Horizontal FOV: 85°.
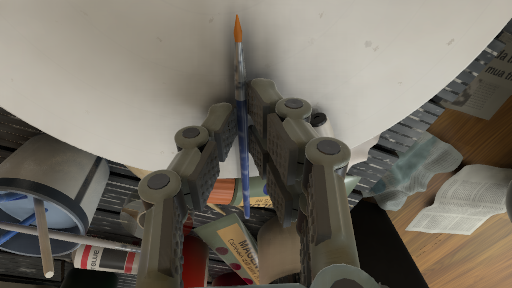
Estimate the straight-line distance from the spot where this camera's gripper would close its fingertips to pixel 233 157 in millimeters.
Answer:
37

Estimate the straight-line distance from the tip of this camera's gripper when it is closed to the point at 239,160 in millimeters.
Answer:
39

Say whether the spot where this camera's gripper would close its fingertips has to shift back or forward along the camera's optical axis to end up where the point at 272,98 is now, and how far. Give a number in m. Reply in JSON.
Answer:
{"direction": "back", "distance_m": 0.025}

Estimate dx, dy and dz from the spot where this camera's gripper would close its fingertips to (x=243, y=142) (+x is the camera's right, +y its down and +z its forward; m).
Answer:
(0.000, 0.009, 0.010)

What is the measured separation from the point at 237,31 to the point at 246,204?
0.11 metres

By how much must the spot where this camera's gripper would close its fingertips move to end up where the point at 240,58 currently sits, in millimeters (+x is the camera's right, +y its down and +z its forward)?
(0, -29, -19)

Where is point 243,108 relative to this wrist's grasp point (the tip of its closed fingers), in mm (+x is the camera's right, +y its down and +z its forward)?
(1, -8, -3)

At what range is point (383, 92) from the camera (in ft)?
0.50

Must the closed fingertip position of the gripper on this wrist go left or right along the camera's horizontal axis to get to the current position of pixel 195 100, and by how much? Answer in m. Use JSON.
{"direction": "left", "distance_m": 0.026}

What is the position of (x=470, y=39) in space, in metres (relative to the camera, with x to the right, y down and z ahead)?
(0.105, -0.051, 0.138)

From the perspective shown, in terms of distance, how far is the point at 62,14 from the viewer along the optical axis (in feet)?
0.40

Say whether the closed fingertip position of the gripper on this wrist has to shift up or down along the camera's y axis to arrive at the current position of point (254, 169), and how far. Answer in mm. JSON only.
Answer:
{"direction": "down", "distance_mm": 26}

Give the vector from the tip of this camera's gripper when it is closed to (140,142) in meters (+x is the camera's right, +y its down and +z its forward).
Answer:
(-0.061, 0.009, 0.021)

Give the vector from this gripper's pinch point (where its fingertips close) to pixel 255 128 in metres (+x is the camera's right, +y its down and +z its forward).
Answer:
(0.007, 0.001, 0.002)

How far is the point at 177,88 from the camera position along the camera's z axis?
146 millimetres

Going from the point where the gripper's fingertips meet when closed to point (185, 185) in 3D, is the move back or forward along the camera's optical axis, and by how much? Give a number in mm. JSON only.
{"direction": "back", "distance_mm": 39}

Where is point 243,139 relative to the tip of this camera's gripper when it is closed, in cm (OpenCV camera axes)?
(0.0, 0.7, 0.9)

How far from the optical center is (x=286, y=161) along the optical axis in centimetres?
10.0
